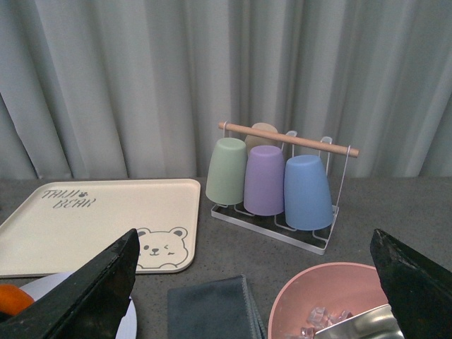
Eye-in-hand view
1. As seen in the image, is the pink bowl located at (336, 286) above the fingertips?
Nope.
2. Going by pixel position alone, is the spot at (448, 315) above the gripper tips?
Nope.
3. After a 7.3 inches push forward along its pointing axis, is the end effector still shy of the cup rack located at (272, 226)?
Yep.
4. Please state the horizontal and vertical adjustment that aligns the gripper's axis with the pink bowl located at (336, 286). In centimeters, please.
12.8 centimeters right, then 22.7 centimeters down.
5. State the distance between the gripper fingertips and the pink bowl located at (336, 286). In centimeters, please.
Approximately 30.3 centimeters.
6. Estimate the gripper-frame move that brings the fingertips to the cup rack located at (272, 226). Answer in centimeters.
7.7 centimeters right, then 28.4 centimeters down, then 33.5 centimeters forward.
